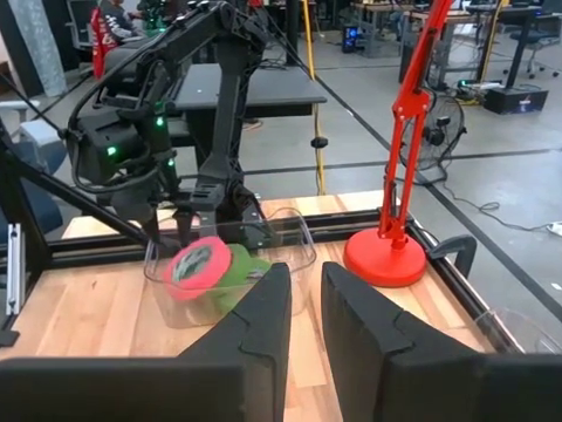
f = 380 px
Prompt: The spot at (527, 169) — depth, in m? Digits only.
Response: 3.019

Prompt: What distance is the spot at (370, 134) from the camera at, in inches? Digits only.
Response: 147.8

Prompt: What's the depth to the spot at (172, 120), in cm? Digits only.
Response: 123.1

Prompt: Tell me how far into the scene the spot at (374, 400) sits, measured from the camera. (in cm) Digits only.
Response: 6.6

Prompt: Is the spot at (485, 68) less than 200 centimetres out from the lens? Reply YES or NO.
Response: NO

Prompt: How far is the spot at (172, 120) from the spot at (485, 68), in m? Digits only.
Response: 4.535

